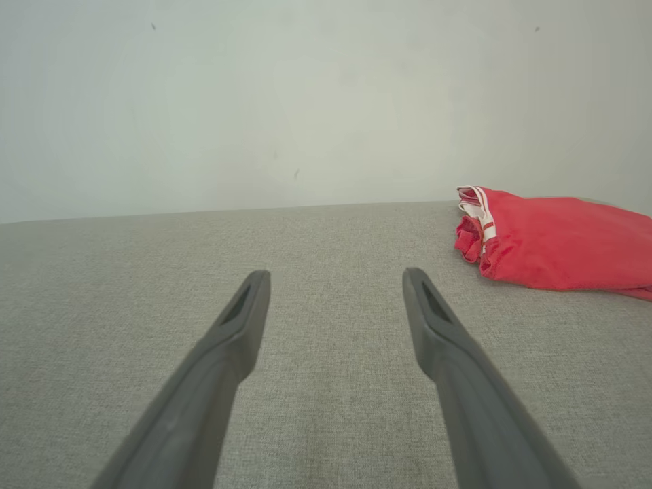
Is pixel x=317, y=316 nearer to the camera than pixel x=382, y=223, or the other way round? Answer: pixel x=317, y=316
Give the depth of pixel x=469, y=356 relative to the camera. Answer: 2.9 inches
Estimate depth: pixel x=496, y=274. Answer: 10.5 inches
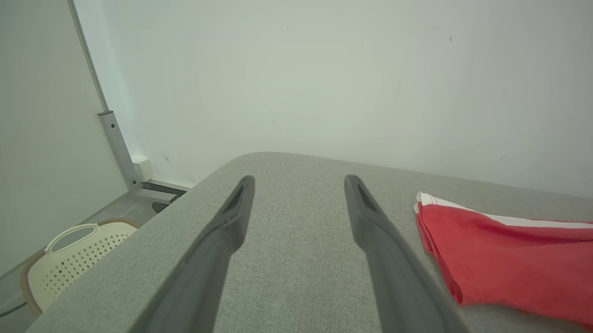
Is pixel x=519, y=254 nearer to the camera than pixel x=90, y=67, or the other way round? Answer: pixel x=519, y=254
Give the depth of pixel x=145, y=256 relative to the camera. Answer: 10.6 inches
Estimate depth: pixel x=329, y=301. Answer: 8.3 inches
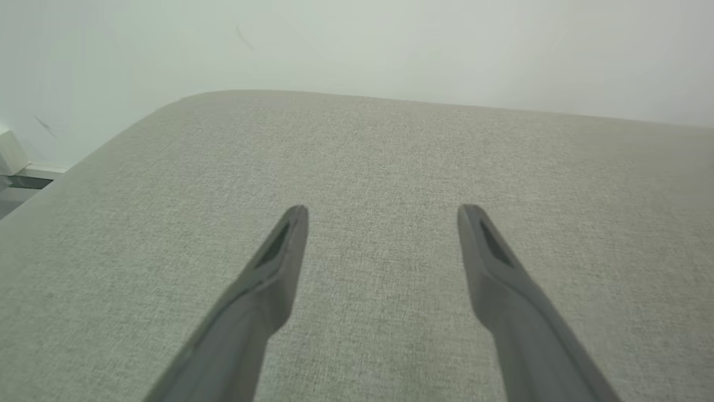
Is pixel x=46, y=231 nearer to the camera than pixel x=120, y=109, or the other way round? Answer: pixel x=46, y=231
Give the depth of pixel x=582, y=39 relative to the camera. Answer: 19.6 inches
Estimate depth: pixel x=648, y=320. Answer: 7.0 inches
